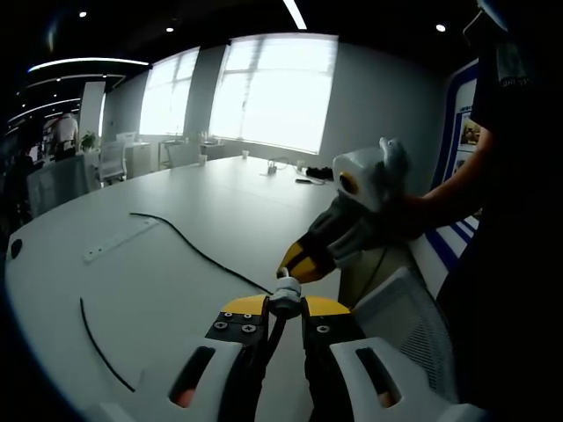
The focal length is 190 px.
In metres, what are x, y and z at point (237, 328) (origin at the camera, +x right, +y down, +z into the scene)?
(-0.022, 0.055, 0.074)

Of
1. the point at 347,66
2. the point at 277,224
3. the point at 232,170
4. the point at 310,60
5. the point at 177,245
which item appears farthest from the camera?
the point at 310,60

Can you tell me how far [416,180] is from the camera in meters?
1.890

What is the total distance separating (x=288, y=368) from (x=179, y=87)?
4.276 metres

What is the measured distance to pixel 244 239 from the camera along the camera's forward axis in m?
0.544

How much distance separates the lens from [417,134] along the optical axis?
1.698 meters

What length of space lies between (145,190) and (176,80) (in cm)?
360.6

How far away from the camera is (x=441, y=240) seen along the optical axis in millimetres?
1402

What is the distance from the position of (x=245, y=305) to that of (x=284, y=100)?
2689mm

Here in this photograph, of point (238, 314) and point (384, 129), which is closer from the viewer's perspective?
point (238, 314)

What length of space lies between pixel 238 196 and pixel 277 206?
196 millimetres

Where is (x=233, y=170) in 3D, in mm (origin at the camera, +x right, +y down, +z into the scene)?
(-384, -316, 1344)

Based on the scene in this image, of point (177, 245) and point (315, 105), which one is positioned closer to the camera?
point (177, 245)

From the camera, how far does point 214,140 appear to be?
2775 mm

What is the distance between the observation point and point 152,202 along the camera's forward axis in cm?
64.0

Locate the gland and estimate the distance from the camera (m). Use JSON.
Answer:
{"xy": [286, 296], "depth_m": 0.105}

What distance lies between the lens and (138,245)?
15.55 inches

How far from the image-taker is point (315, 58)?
1.855m
